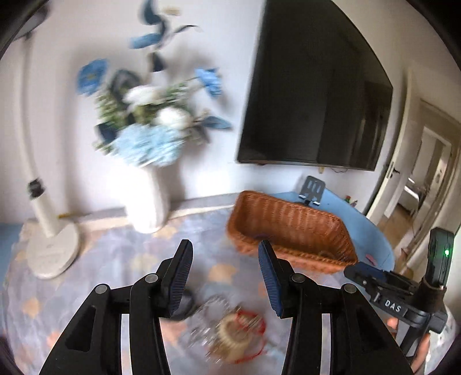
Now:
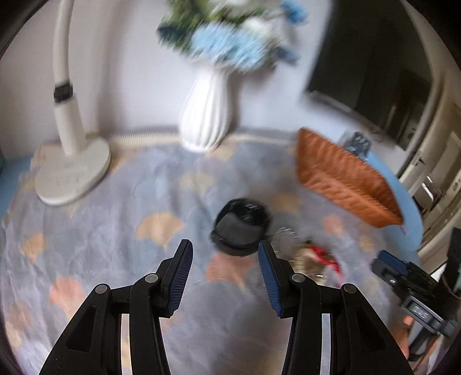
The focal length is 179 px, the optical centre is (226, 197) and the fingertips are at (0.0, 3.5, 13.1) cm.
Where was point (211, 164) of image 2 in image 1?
[156, 244]
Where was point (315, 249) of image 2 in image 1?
[244, 314]
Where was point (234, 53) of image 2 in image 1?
[150, 153]
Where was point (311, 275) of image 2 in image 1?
[237, 336]
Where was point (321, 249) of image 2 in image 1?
[251, 313]
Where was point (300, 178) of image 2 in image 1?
[238, 245]
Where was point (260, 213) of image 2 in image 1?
[187, 289]
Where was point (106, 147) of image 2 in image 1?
[75, 232]
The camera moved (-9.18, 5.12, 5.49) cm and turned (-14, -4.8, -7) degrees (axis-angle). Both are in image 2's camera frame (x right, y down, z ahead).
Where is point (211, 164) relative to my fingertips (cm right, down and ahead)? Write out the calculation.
Same point in image 1: (156, 244)
Lens distortion: too large to triangulate
Estimated depth: about 29.9 cm
Right of the camera = (x - centre x) * depth / focal length = (211 - 226) * 29.9 / 179 = -2.5 cm
Down from the camera = (y - centre y) * depth / focal length = (164 - 197) * 29.9 / 179 = -5.5 cm
From the fingertips = (right, down, depth) - fingertips = (-2.5, -5.5, 29.9) - (0.0, 3.5, 13.1) = (-2.5, -9.0, 16.8) cm
Between the fingers? no
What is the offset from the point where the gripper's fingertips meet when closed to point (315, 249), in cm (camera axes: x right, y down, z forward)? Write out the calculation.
Same point in image 1: (244, 314)
Lens distortion: too large to triangulate
Estimated depth: about 21.4 cm
Right of the camera: about 12.1 cm
Down from the camera: about 7.1 cm
From the fingertips = (right, down, depth) - fingertips = (12.1, 7.1, 21.4) - (0.0, 3.5, 13.1) = (12.1, 3.6, 8.3) cm
Between the fingers? no
